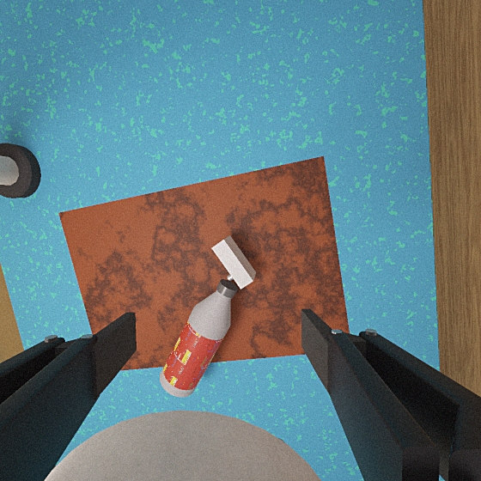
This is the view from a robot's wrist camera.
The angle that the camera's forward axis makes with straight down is 13 deg.
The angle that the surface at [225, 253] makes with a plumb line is 90 deg.
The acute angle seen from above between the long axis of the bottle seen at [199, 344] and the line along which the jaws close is 62 deg.
